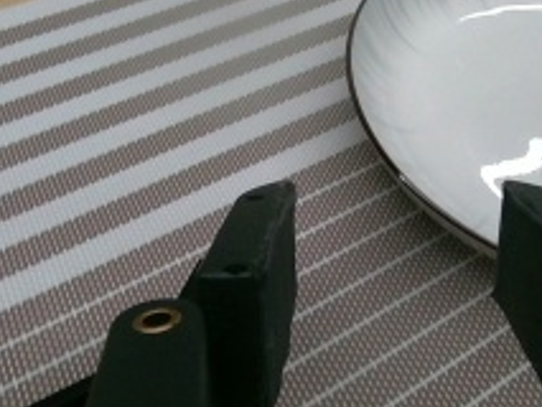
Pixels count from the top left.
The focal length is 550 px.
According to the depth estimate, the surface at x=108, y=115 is 232 mm from the camera.
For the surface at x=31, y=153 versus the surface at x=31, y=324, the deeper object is the surface at x=31, y=153.
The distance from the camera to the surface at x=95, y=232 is 203 mm.
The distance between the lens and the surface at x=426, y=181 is 189 mm.
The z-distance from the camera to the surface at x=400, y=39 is 224 mm.
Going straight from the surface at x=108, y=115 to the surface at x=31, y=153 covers 31 mm.
